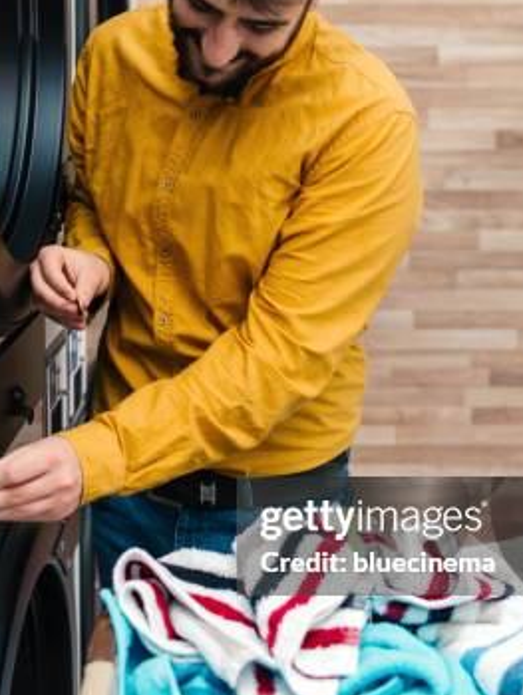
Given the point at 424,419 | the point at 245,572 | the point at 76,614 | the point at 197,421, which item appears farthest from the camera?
the point at 424,419

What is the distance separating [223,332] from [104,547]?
45cm

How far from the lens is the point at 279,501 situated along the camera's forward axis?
177 cm

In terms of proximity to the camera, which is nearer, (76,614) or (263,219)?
(263,219)

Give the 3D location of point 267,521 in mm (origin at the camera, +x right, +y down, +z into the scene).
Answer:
(5, 155, 1203)

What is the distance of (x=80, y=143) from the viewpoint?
5.87ft

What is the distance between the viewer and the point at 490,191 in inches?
131

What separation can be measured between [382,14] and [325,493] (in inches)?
69.1

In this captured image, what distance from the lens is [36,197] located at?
5.78 feet

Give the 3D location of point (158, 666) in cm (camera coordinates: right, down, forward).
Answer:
(-8, 24, 104)

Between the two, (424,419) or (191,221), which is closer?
(191,221)

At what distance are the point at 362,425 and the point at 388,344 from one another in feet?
0.72

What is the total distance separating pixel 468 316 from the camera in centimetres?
337

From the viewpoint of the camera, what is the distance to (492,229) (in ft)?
11.0

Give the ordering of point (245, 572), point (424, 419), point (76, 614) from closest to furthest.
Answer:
point (245, 572) < point (76, 614) < point (424, 419)

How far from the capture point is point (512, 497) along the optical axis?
11.0 ft

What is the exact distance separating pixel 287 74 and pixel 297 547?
2.16ft

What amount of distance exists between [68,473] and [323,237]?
0.44 metres

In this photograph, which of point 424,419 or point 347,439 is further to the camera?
point 424,419

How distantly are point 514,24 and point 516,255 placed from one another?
56cm

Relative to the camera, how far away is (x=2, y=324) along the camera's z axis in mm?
1437

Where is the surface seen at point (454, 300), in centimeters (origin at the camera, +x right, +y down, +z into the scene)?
(48, -12, 336)

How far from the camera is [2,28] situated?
1895mm
